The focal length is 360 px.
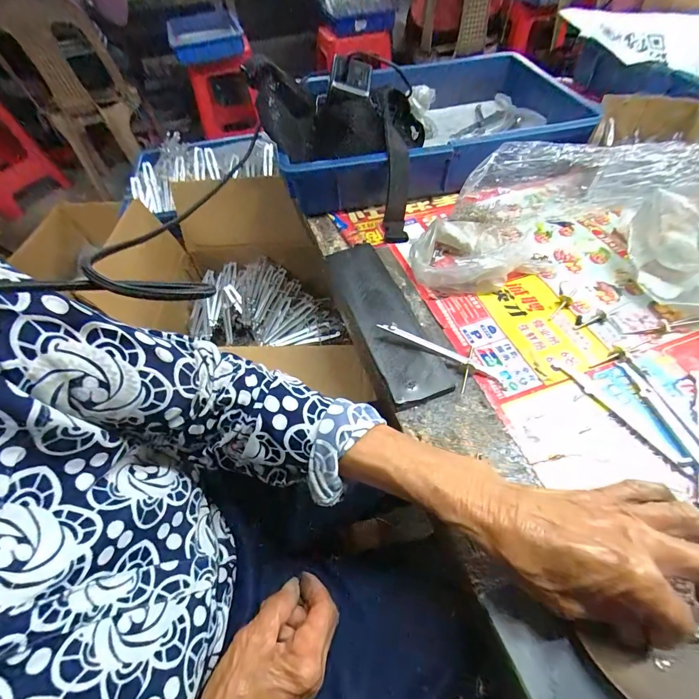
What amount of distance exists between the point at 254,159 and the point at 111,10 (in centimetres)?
171.1

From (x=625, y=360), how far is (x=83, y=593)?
1.438 feet

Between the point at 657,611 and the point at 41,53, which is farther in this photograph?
the point at 41,53

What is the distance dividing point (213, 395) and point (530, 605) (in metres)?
0.246

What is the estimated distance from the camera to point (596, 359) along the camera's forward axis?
13.25 inches

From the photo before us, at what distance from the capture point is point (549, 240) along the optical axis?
44.3 cm

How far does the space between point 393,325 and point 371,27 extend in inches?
106.04

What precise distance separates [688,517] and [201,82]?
2.876 m

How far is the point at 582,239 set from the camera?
440mm

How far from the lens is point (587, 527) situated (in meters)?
0.190

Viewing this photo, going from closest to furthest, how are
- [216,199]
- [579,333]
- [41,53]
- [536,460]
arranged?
[536,460] → [579,333] → [216,199] → [41,53]

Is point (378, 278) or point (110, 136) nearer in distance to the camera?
point (378, 278)

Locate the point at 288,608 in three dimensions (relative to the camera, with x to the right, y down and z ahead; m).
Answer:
(-0.047, 0.199, 0.277)

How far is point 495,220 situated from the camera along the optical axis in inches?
17.89

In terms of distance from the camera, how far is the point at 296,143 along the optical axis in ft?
1.892

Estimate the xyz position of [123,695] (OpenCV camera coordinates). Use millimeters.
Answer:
(-126, 193, 201)

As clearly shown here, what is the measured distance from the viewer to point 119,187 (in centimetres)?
204.3

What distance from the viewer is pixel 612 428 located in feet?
0.981

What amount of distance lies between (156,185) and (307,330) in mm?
501

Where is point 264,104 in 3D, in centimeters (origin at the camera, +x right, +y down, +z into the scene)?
(-13.2, -37.8, 55.7)

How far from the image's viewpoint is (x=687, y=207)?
340 millimetres

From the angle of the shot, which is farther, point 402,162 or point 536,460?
point 402,162

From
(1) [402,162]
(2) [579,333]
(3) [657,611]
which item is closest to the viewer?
(3) [657,611]
